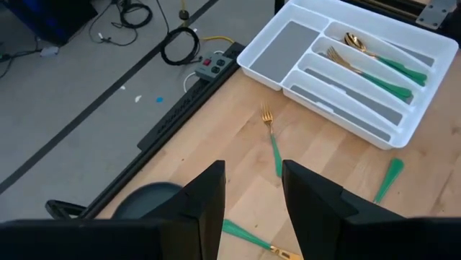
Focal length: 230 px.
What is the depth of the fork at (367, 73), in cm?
49.9
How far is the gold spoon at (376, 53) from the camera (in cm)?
50.5
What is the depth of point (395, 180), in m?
0.44
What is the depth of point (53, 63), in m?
1.92
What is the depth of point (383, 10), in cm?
60.9
